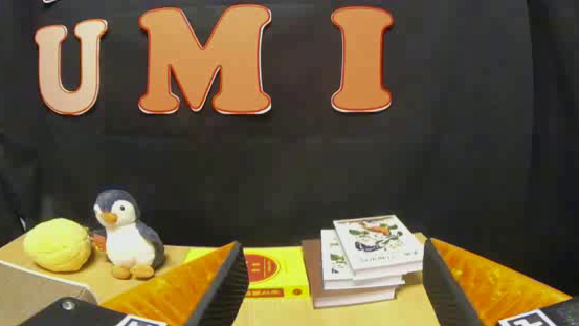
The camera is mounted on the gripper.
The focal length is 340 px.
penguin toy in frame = YES
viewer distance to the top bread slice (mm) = not visible
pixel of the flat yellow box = (270, 273)
